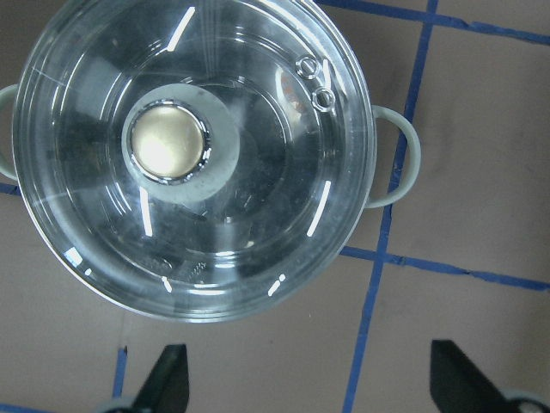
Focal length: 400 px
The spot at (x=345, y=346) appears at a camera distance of 417 millimeters.
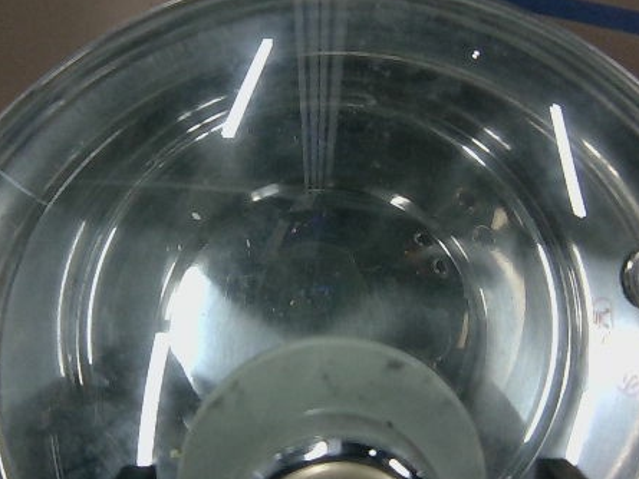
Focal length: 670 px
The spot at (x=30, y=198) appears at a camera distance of 173 millimeters.
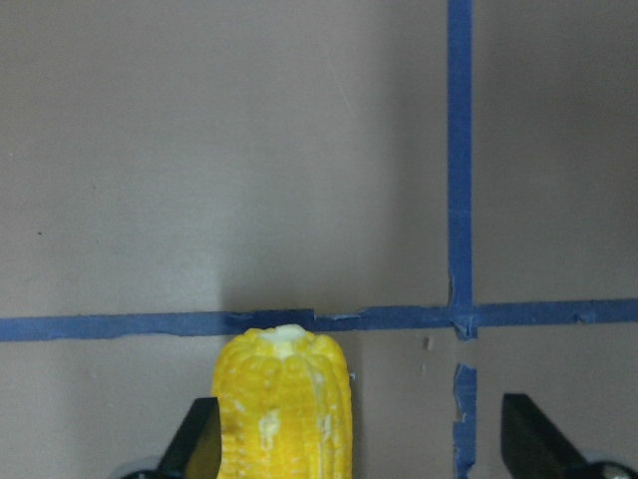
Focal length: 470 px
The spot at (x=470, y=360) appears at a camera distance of 197 millimeters.
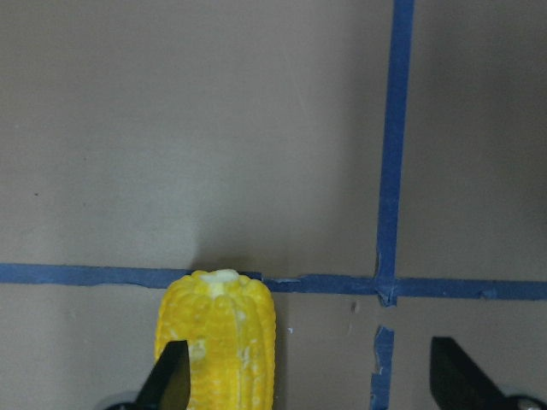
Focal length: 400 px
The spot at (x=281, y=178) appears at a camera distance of 216 millimeters.
